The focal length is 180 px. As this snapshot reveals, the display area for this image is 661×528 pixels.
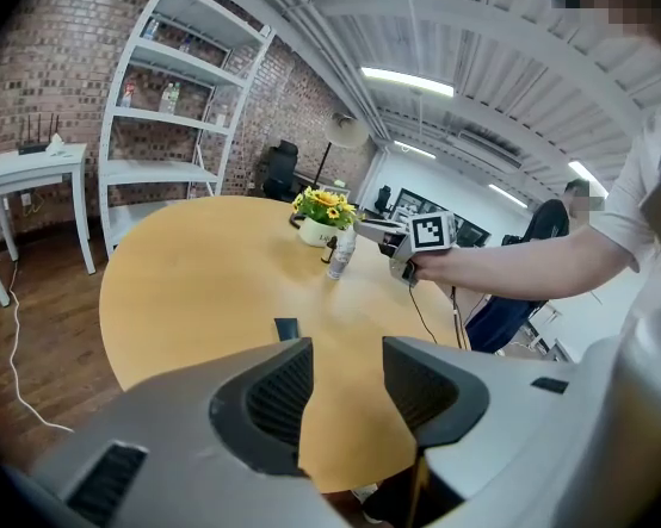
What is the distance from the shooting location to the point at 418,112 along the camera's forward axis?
2910 mm

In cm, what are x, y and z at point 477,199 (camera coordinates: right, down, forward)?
(455.7, -192.2, 433.8)

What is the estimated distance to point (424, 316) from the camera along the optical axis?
45.9cm

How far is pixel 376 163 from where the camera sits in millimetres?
5339

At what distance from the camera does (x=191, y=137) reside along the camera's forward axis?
1354mm

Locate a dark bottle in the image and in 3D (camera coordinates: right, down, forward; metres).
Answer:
[288,328], at (-0.067, 0.102, 0.278)

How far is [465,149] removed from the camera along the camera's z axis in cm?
284.0

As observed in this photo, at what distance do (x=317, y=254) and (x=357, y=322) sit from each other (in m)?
0.26

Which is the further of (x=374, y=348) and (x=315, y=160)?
(x=315, y=160)

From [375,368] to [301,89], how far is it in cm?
329.3

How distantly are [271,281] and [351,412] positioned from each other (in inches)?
10.77

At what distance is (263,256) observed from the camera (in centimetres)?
43.2

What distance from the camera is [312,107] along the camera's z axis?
2.37 m

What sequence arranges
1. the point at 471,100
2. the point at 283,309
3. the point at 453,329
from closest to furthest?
1. the point at 283,309
2. the point at 453,329
3. the point at 471,100

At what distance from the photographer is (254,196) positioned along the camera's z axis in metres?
2.58

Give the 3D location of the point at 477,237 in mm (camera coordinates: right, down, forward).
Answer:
(4892, -785, 4871)

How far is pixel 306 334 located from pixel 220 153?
2403 mm

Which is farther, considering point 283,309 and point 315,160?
point 315,160
